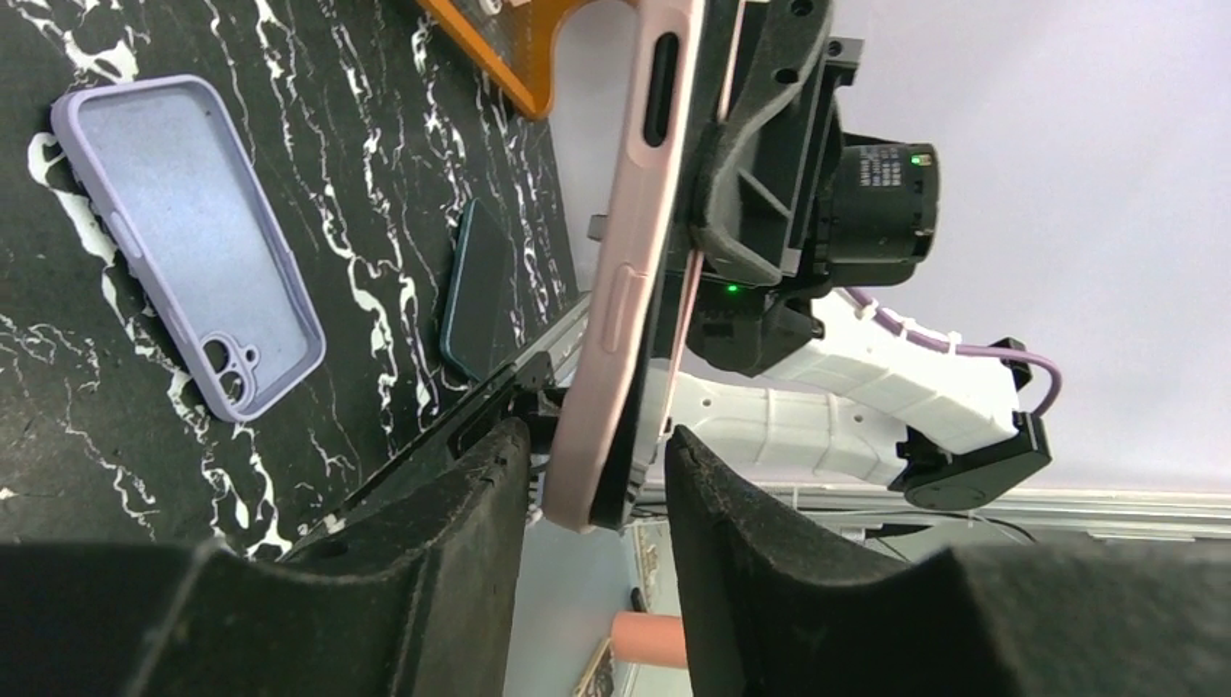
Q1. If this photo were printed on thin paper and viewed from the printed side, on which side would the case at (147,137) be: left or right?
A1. left

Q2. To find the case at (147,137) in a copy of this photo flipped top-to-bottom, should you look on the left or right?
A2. left

